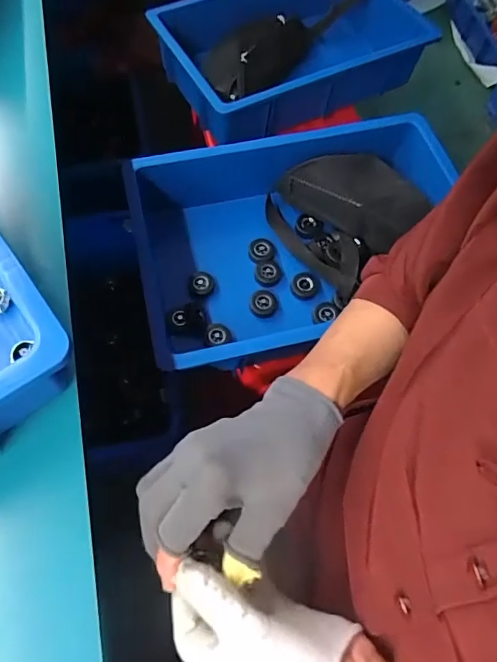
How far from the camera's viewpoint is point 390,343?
0.40 meters

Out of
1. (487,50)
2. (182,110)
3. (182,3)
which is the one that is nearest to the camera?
(182,3)

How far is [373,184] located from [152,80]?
0.72 metres

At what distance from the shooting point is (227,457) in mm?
321

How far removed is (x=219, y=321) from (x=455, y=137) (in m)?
1.24

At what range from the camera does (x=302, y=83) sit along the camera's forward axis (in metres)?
0.74

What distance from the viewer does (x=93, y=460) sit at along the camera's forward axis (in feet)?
2.47

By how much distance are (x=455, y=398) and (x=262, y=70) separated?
0.77 metres

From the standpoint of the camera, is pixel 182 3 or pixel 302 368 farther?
pixel 182 3

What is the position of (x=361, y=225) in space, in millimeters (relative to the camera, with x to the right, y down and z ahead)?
(149, -145, 648)

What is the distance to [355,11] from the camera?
0.91 m

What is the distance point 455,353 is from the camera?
289 millimetres

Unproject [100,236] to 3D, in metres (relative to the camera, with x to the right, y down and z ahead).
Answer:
(-0.308, -0.199, 0.945)

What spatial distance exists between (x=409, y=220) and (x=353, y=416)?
34.8cm

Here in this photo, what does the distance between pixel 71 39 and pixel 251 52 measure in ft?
1.51

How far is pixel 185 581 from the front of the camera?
322 millimetres

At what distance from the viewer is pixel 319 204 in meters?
0.65

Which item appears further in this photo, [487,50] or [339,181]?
[487,50]

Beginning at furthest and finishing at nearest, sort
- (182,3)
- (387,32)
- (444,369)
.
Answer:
1. (387,32)
2. (182,3)
3. (444,369)

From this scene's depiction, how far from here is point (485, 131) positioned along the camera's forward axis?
1.51 m

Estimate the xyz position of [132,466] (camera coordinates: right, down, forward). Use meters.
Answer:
(-0.188, 0.213, 0.772)

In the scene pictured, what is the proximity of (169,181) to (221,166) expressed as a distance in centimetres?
7.8

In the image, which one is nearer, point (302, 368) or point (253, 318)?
point (302, 368)
